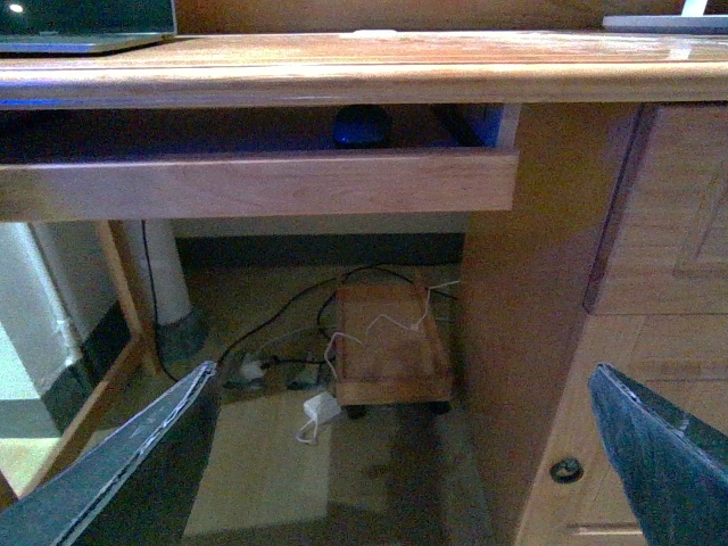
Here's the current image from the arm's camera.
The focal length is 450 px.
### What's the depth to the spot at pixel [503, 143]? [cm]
34.8 cm

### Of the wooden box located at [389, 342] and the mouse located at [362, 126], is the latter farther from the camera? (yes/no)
no

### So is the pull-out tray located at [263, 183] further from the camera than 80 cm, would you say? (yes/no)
no

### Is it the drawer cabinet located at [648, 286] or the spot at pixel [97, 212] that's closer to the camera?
the spot at pixel [97, 212]

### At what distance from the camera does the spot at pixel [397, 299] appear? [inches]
49.5 in

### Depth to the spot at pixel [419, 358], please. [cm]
104.7 cm

